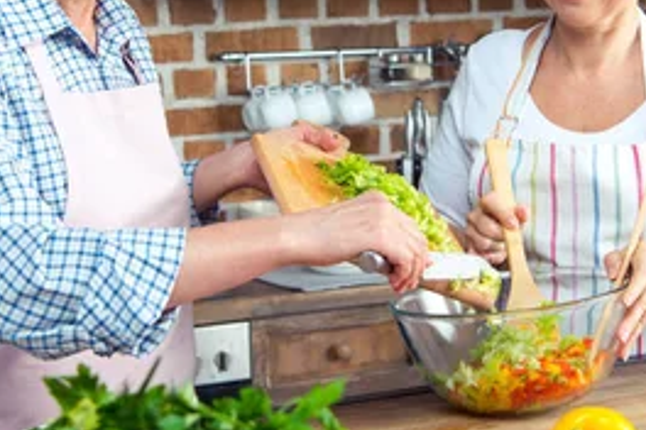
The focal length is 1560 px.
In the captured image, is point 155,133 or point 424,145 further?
point 424,145

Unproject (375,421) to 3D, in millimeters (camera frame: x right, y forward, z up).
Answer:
(70, 2072, -275)

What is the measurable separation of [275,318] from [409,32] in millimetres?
1112

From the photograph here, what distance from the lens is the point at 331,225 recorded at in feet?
6.31

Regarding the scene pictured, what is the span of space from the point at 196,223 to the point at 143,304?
67 cm

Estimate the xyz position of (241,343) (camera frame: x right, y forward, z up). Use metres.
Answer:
(-0.18, 3.36, -0.28)

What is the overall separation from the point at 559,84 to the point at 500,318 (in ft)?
2.65

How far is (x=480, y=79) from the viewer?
2.73 m

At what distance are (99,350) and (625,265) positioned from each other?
728mm

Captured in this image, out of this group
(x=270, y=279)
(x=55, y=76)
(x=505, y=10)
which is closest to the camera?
(x=55, y=76)

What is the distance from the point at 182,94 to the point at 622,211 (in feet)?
5.35

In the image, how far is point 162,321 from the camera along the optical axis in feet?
6.16

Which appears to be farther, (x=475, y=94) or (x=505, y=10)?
(x=505, y=10)

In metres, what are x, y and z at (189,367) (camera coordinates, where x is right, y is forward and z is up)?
(-0.21, 2.42, -0.24)

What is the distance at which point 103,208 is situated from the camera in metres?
2.16

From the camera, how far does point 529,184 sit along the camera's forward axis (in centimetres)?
260

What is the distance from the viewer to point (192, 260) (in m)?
1.87

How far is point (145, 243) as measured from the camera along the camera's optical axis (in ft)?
6.02

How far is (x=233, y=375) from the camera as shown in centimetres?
336

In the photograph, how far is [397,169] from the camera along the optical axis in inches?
164

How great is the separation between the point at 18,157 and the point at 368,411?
1.89 feet

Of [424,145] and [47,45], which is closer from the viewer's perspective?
[47,45]

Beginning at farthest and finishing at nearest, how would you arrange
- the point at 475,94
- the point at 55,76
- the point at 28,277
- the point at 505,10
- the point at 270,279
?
the point at 505,10 > the point at 270,279 > the point at 475,94 > the point at 55,76 > the point at 28,277
